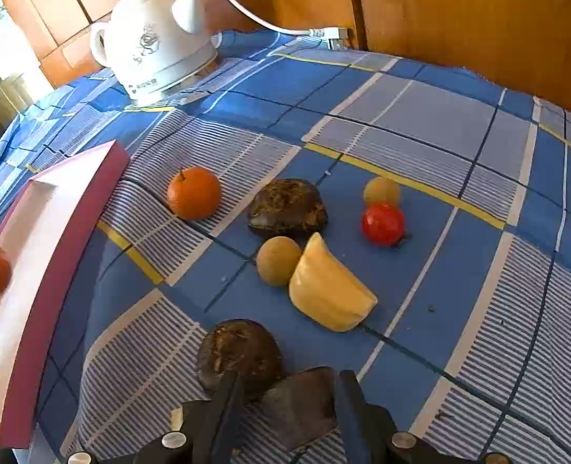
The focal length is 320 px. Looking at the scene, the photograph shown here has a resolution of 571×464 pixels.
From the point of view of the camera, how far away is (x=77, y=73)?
0.94m

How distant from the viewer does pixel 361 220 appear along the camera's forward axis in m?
0.20

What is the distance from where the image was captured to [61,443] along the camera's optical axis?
0.14m

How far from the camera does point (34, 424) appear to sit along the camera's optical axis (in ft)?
0.51

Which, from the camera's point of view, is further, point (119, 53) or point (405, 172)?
point (119, 53)

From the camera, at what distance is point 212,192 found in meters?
0.22

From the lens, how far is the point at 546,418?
4.08 inches

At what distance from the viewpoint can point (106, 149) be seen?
0.30 metres

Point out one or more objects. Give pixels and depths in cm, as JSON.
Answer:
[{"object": "dark brown wedge", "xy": [303, 407], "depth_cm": 11.2}, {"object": "dark round fruit", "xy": [236, 354], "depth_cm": 14.2}, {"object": "small tan ball", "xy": [278, 260], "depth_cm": 17.7}, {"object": "white kettle", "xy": [156, 54], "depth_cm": 35.9}, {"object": "blue checked cloth", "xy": [529, 294], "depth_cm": 14.7}, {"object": "red tomato", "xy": [382, 223], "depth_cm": 18.1}]

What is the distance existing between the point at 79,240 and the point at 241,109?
0.663 feet

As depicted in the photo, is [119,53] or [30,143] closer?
[119,53]

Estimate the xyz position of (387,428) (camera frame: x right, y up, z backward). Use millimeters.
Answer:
(30, -55, -75)

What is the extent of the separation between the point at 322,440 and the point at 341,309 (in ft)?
0.22

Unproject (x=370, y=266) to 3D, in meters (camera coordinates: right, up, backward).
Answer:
(0.050, -0.019, -0.184)

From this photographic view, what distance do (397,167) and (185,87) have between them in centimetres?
33.0

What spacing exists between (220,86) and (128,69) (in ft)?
0.47

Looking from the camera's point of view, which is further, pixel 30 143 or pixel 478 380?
pixel 30 143

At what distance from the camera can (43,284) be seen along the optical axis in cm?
19.5
